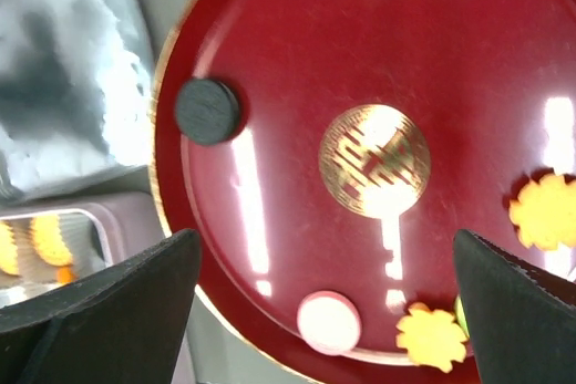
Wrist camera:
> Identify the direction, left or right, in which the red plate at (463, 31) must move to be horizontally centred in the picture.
left
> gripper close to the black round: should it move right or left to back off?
right
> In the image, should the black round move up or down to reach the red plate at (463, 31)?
up
